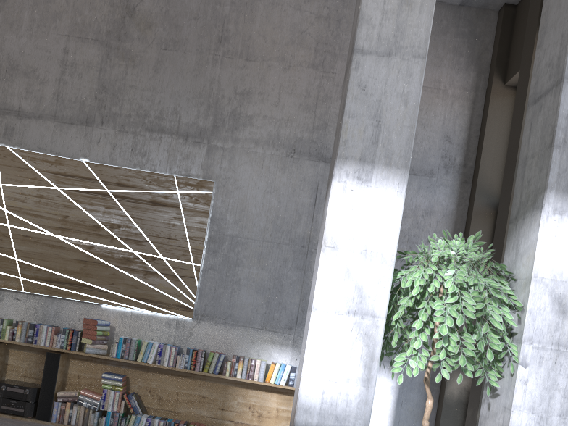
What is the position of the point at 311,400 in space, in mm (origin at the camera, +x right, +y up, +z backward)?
(154, -1018, -3380)

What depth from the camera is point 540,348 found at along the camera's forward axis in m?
3.43

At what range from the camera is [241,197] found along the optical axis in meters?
6.99

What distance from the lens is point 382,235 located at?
3516mm

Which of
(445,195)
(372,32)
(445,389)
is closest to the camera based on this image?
(372,32)

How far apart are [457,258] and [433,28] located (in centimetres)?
438

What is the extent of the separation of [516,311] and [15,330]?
5.11m

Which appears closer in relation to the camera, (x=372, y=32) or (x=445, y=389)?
(x=372, y=32)

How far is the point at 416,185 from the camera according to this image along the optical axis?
23.1ft

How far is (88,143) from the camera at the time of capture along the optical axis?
7055mm

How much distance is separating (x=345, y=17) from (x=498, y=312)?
4.74 m

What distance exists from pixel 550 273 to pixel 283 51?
451 cm

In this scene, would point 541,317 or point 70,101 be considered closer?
point 541,317

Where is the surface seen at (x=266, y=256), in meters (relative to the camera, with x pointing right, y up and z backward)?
(-0.19, -0.47, -6.90)

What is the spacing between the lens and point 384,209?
11.6 feet

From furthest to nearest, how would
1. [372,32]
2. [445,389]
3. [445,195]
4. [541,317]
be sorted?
[445,195]
[445,389]
[372,32]
[541,317]

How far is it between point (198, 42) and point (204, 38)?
0.26 feet

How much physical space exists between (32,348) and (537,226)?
211 inches

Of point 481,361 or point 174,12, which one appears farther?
point 174,12

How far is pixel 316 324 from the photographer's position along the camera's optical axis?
3.44 metres

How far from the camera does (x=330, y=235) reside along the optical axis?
3.51m

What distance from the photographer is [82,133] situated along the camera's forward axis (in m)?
7.07

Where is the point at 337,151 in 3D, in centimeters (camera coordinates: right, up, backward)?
(29, 33, -358)
